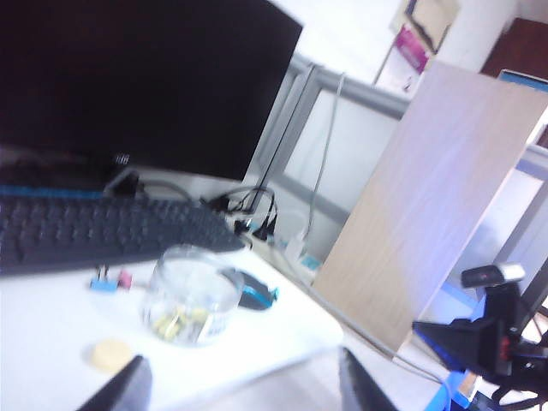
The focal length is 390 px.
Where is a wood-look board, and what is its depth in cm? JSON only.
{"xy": [428, 197], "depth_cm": 68.5}
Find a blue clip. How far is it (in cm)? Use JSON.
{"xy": [104, 284], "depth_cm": 42.6}
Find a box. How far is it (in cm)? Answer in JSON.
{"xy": [190, 295], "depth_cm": 38.6}
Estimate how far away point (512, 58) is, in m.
2.718
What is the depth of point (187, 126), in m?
0.636
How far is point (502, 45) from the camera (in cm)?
275.4
